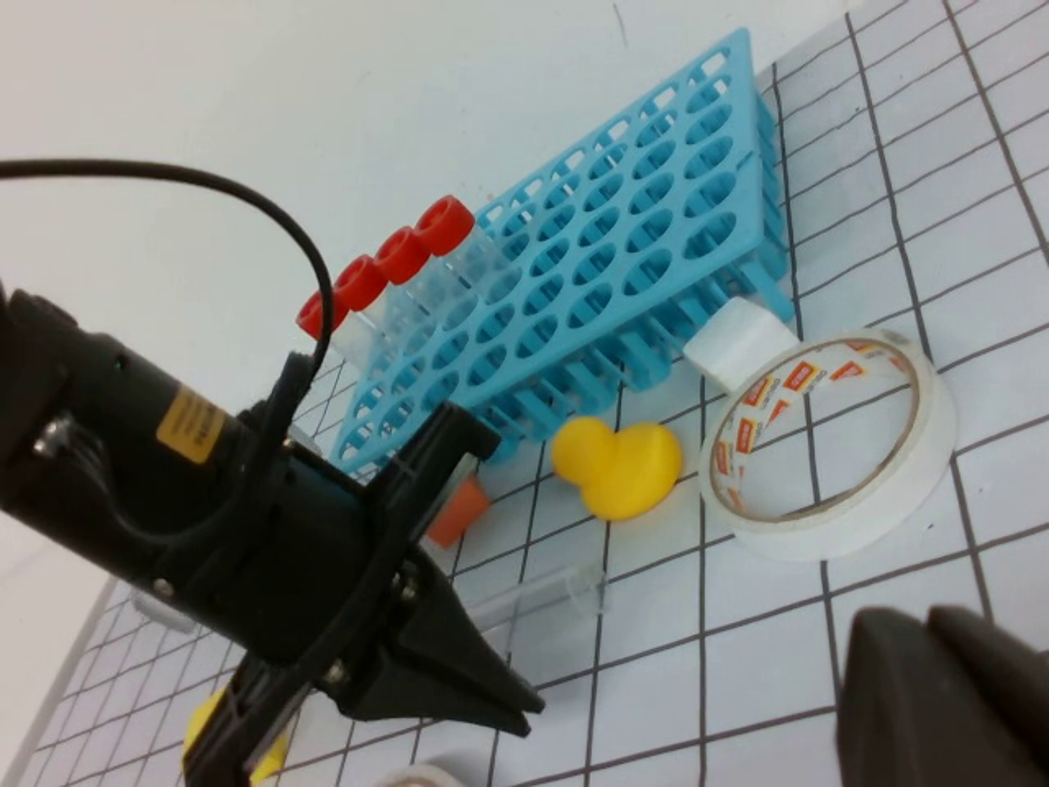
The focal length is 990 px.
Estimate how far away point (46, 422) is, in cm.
26.2
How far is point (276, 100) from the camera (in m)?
0.652
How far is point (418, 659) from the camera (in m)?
0.315
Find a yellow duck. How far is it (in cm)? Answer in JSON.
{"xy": [620, 468], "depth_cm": 40.7}
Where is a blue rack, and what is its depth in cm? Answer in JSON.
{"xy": [656, 246], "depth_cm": 44.1}
